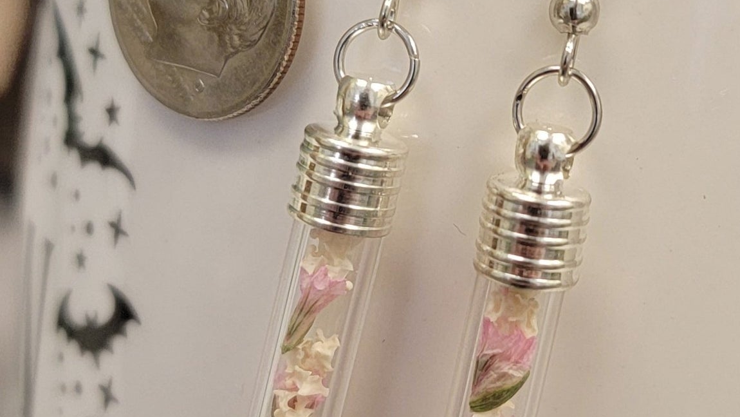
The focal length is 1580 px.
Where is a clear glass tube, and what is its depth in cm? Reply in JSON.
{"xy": [302, 382], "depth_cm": 11.0}
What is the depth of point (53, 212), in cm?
12.5
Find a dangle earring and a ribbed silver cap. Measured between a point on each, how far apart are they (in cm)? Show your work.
Dangle earring: pixel (518, 301), depth ~ 10.7 cm
Ribbed silver cap: pixel (533, 217), depth ~ 10.3 cm
Offset in the image plane ~ 0.6 cm
Depth offset = 10.7 - 10.3 = 0.4 cm
Distance = sqrt(offset in the image plane**2 + depth offset**2) = sqrt(0.6**2 + 0.4**2) = 0.7 cm
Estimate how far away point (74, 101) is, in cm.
12.2
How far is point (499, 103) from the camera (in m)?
0.109
